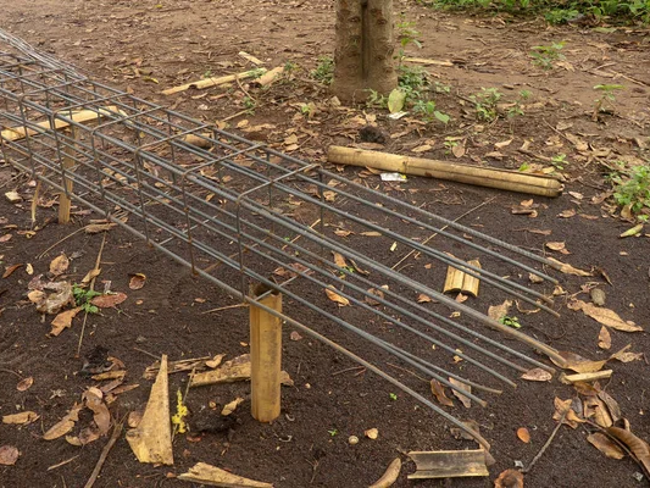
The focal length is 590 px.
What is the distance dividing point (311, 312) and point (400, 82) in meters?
3.10

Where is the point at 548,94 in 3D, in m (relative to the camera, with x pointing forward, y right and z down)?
(5.35, 1.99, -1.33)

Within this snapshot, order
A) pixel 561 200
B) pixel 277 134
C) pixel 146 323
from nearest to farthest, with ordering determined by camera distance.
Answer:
pixel 146 323
pixel 561 200
pixel 277 134

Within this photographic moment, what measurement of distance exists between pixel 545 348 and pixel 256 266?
2097 millimetres

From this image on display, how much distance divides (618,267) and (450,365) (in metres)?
1.27

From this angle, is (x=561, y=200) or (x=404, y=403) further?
(x=561, y=200)

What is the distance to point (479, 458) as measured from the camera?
7.24ft

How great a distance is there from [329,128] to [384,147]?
1.86ft

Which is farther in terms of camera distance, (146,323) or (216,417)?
(146,323)

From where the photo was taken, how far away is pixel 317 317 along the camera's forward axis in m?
2.93

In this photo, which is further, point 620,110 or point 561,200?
point 620,110

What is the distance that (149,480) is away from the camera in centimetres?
214

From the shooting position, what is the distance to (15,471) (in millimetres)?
2167

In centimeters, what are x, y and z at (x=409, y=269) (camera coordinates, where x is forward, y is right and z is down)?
(328, 46, 14)

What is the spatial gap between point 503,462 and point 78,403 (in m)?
1.71

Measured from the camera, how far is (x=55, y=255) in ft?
11.1

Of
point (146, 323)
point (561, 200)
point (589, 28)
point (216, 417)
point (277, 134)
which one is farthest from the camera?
point (589, 28)

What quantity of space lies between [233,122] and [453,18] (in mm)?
4565

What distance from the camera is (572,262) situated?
10.8 feet

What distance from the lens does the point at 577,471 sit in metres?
2.20

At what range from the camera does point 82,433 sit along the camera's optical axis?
2.31m

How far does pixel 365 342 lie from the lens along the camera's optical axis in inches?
110

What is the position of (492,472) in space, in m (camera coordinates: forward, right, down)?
(2.20, 0.61, 0.84)
